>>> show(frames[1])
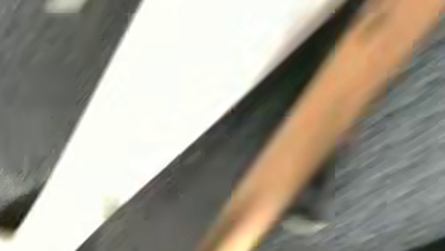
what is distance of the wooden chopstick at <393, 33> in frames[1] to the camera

7.8 cm

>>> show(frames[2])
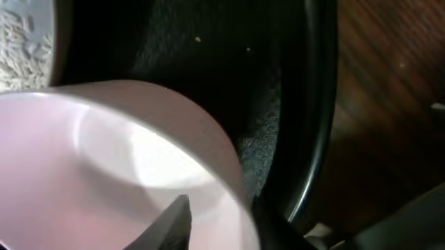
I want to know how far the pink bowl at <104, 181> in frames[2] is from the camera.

11.7 cm

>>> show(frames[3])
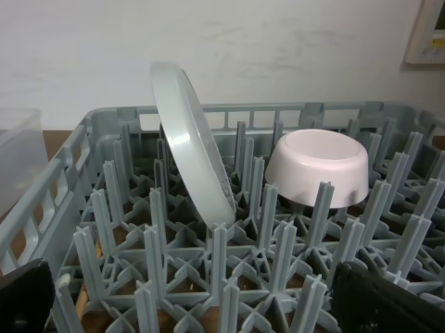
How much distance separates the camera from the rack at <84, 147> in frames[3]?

38.0 cm

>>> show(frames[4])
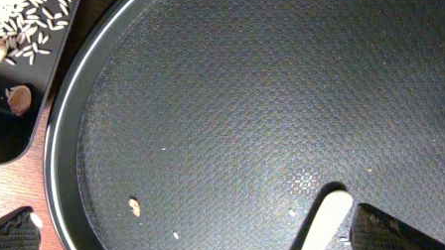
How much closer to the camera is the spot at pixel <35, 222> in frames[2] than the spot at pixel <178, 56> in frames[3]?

44.3 cm

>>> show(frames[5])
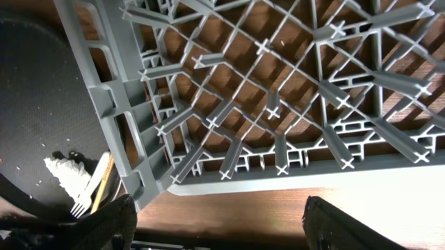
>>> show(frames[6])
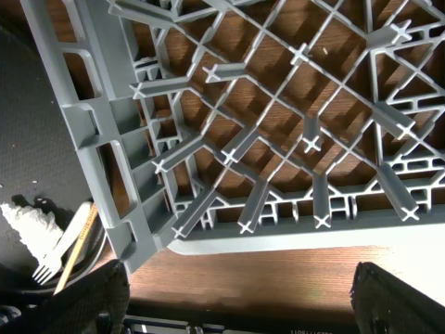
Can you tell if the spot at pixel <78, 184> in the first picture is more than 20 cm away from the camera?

Nope

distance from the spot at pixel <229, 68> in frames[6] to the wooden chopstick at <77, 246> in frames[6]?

28.9 cm

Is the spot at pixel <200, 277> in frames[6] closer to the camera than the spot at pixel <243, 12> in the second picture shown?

Nope

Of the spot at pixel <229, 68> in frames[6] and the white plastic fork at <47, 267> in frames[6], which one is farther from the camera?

The white plastic fork at <47, 267> in frames[6]

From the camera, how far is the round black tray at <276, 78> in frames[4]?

20.6 cm

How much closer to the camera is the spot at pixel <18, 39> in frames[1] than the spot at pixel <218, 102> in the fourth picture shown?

11.4 cm

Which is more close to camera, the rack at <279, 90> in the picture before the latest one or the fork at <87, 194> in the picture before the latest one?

The rack

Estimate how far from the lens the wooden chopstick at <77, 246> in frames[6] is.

37.1 cm

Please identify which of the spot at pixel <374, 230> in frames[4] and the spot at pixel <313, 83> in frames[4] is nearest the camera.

The spot at pixel <374, 230> in frames[4]

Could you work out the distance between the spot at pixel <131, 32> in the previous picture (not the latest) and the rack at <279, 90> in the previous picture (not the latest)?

18.6 cm

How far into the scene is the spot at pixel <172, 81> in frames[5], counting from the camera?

28.8 cm

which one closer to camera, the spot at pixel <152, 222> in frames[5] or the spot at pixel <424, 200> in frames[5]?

The spot at pixel <424, 200> in frames[5]

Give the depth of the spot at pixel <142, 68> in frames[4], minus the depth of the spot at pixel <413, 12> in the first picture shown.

11.5 cm

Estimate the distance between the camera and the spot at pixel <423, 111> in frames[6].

22.7 cm

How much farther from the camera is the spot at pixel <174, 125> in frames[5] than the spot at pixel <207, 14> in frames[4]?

5.4 cm

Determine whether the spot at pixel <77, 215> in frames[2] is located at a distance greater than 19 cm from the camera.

Nope

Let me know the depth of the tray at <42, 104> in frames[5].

36.4 cm

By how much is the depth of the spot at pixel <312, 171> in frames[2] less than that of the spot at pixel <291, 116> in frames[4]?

11.7 cm

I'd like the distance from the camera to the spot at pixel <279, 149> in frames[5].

23.3 cm

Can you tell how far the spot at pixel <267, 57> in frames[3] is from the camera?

54.2 cm

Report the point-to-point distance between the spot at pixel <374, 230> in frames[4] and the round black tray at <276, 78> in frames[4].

13.1 cm

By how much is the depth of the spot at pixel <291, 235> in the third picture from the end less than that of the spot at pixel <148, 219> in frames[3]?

8.9 cm

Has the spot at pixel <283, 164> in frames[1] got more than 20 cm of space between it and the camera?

Nope

